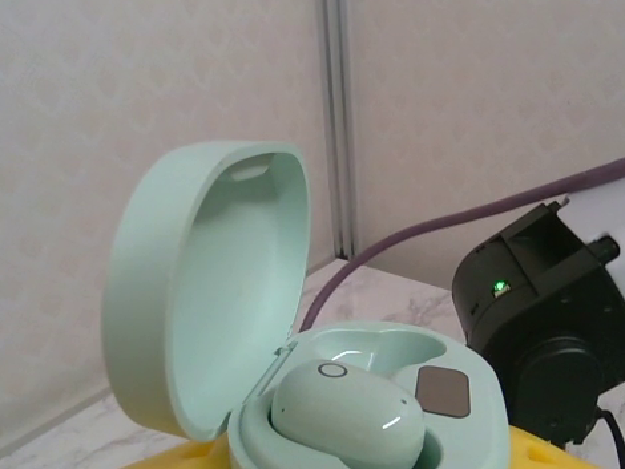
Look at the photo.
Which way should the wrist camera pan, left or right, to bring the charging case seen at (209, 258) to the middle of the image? left
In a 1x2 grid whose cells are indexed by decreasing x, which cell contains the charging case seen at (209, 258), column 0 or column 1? column 1
